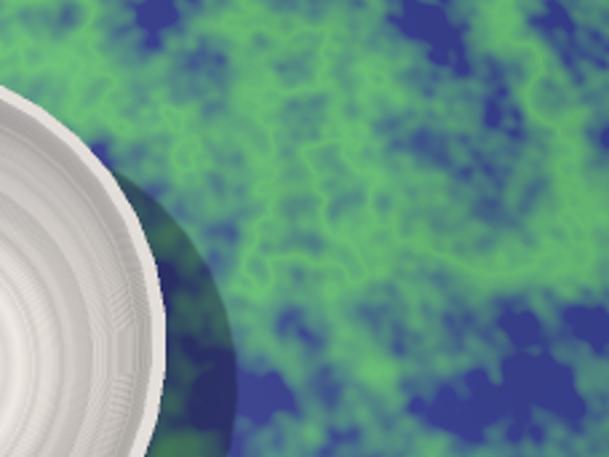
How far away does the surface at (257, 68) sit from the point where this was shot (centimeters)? Around 27.2 centimeters.
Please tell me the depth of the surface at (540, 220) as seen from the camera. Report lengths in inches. Around 10.9 inches.
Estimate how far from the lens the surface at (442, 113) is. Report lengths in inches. Around 11.1 inches.
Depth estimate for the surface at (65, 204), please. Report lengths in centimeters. Around 21.6 centimeters.
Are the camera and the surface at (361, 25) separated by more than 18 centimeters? Yes.
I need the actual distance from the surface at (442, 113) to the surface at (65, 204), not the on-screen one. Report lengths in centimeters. Around 11.9 centimeters.
